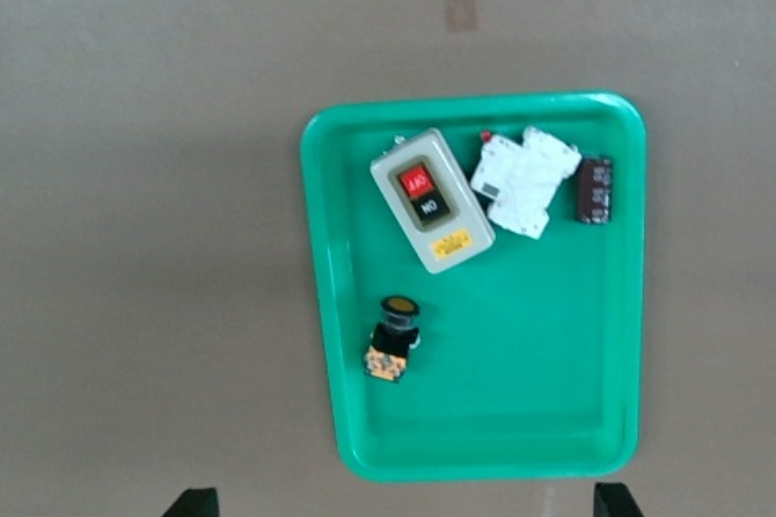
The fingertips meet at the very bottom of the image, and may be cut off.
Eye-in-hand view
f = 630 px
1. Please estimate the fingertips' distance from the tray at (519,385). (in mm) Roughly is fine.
413 mm.
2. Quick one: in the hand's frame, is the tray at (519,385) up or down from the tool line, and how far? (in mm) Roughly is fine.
Down: 87 mm.
